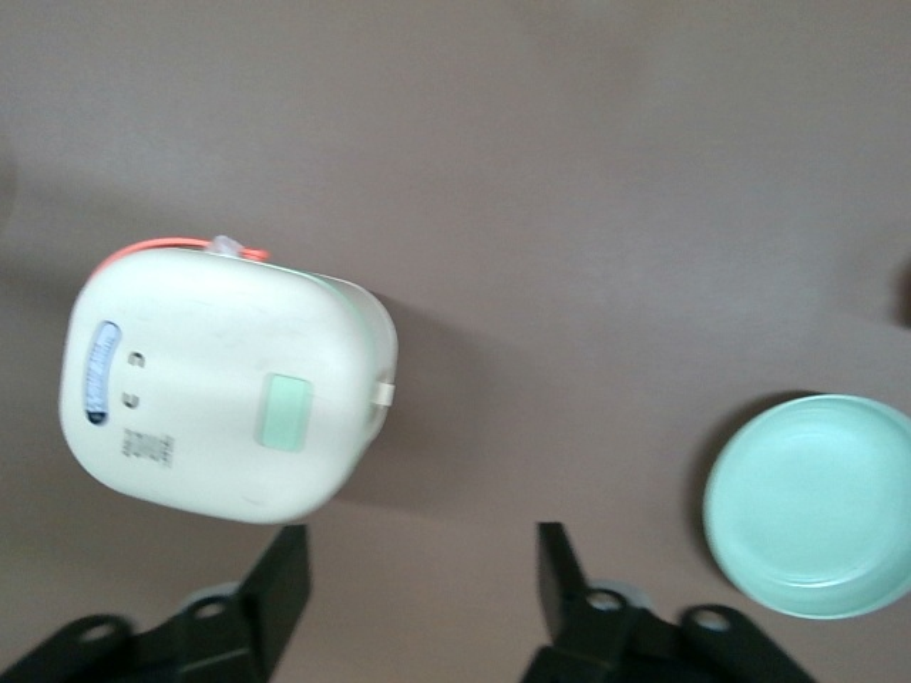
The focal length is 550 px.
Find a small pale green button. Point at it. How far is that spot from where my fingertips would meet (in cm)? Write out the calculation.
Where the fingertips would meet: at (427, 531), depth ≈ 15.5 cm
Small pale green button: at (289, 394), depth ≈ 32.0 cm
Forward = object depth - fingertip depth = 32.0 - 15.5 = 16.5 cm
Right of the fingertips ≈ -9.1 cm
Down from the fingertips ≈ -2.3 cm
Distance = √(forward² + right² + down²) = √(16.5² + (-9.1)² + (-2.3)²) = 19.0 cm
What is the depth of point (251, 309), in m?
0.316
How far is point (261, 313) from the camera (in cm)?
31.6
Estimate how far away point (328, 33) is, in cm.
47.8
